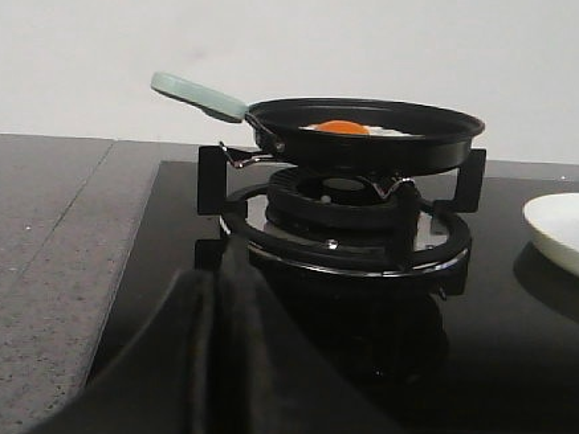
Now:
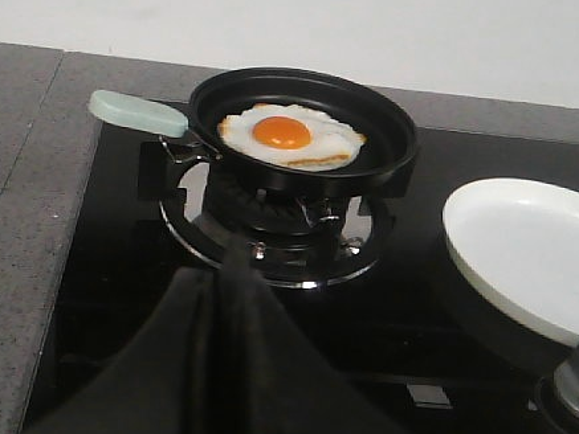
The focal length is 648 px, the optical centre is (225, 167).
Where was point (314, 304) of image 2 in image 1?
[400, 291]
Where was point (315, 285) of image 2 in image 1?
[397, 274]
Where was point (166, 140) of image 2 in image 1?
[226, 145]
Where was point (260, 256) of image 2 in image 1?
[333, 246]
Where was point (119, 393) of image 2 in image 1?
on the gripper
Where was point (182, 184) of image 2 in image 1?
[243, 202]
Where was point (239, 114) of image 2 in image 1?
hidden
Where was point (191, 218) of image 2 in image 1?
[256, 227]
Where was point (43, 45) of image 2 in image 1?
[94, 136]
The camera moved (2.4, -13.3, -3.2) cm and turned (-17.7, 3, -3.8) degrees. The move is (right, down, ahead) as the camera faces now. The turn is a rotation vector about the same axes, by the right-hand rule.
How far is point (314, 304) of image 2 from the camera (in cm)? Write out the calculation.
Same point in image 1: (400, 291)
Lens distortion: small
With the camera's turn undone = (400, 291) rotated by (17.7, -3, 3.8) degrees = (360, 99)
Parallax in y = 99 − 304 = -205 px
Pixels from centre = 99 − 167 = -68 px
Depth = (focal length × move down − pixels from centre × move ahead) / parallax = (648 × (-13.3) − (-68) × (-3.2)) / (-205) = (-8618.4 − 217.6) / (-205) = -8836 / (-205) = 43.1 cm
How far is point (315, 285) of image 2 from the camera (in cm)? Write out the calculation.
Same point in image 1: (397, 274)
Lens distortion: small
With the camera's turn undone = (397, 274) rotated by (17.7, -3, 3.8) degrees = (359, 82)
Parallax in y = 82 − 285 = -203 px
Pixels from centre = 82 − 167 = -85 px
Depth = (focal length × move down − pixels from centre × move ahead) / parallax = (648 × (-13.3) − (-85) × (-3.2)) / (-203) = (-8618.4 − 272) / (-203) = -8890.4 / (-203) = 43.8 cm
